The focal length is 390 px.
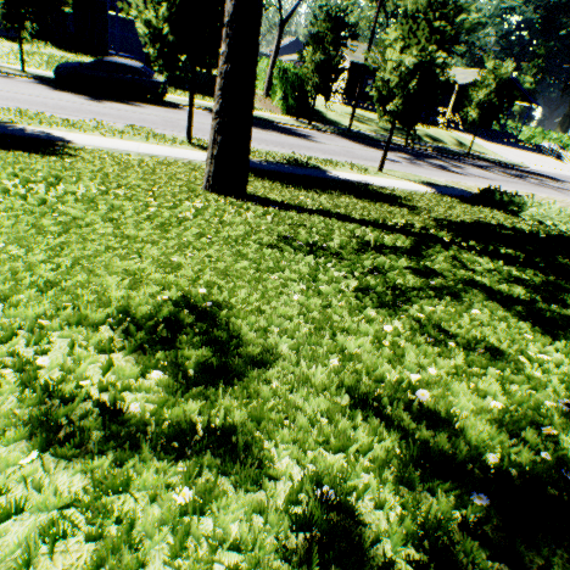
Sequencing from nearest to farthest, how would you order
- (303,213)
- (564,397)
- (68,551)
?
(68,551), (564,397), (303,213)

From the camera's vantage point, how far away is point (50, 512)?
60.7 inches

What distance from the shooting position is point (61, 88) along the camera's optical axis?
18.0 m

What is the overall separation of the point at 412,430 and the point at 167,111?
63.3 feet

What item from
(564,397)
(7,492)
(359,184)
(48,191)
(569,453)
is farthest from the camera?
(359,184)

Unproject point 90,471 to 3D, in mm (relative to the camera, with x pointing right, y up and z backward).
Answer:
(-755, -725, -1625)

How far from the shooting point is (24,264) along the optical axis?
3105mm

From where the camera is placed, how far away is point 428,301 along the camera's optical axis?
11.8ft

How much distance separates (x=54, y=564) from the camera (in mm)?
1388

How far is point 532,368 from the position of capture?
2771 millimetres

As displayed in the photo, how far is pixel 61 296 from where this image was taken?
2.81m

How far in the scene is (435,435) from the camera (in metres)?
2.09

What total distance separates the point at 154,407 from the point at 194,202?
482 centimetres

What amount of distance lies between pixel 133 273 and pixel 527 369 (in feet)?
10.3

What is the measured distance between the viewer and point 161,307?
2.82 m

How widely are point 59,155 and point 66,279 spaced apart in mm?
6847

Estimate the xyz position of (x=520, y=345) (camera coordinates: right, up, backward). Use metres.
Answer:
(1.88, -0.47, -3.03)

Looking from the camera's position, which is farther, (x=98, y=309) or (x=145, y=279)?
(x=145, y=279)

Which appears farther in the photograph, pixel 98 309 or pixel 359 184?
pixel 359 184

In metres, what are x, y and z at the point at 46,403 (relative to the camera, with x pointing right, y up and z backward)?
(-1.14, -0.56, -1.99)

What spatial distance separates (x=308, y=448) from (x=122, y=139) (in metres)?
11.6

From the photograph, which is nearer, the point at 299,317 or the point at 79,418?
the point at 79,418

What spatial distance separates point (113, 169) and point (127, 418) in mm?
7232
